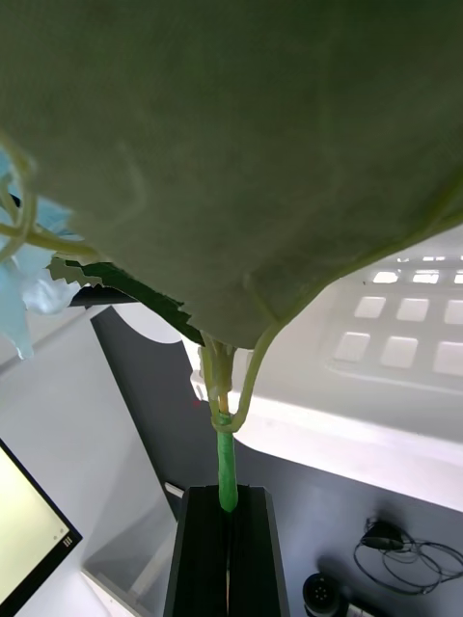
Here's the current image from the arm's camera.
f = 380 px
Q1. How far from the camera would you say point column 384, row 347 is (metres)? Number only.
A1. 0.21

Q2. How far apart are point column 122, row 362 and point column 78, row 500 in real space, point to point (metres)? Number only.
A2. 0.77

Q3. How far does the camera sit from point column 125, row 362 (metres)? Number only.
A3. 2.09

Q4. If I'm looking through this camera, how far away is point column 104, row 609 (metres)? Number only.
A4. 2.18

Q5. distance camera point column 175, row 446
Measure in metres. Number only.
A5. 2.28

Q6. Is point column 109, row 537 less than 3 meters away from where the picture was taken? Reply YES or NO.
A6. YES

Q7. Estimate, in the real 3D scene, the distance from point column 125, row 362 to point column 109, row 537. Measure in metres. Number only.
A7. 1.09

Q8. distance from camera to point column 78, row 500 (metres)? Number only.
A8. 2.03

